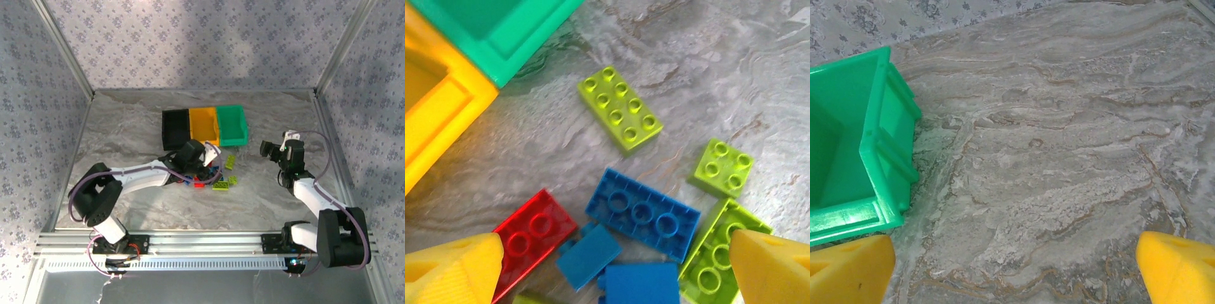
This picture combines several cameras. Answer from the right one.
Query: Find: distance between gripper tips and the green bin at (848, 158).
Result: 27.3 cm
